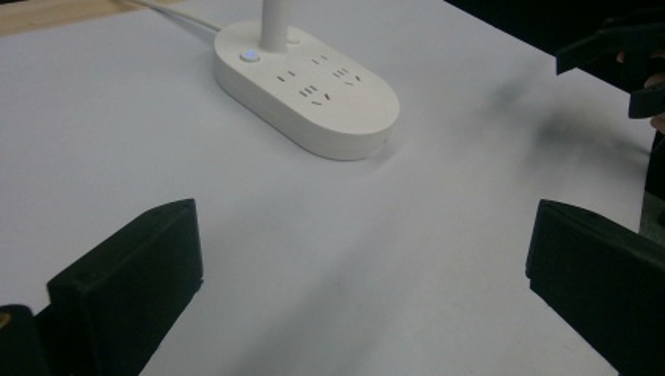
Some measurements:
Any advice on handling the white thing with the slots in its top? Keep it dry and don't poke the slots.
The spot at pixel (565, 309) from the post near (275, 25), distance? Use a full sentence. Measured point to point, the spot at pixel (565, 309) and the post near (275, 25) are 27.6cm apart.
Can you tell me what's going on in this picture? Dark gripper jaws reach over a pale tabletop where a rounded white power strip with an upright post stands.
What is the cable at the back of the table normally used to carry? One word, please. Electricity
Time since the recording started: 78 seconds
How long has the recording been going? It has been going for 78 seconds.
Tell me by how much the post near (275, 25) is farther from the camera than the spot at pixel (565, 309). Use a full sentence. The post near (275, 25) sits deeper in the scene than the spot at pixel (565, 309), by 20.1cm.
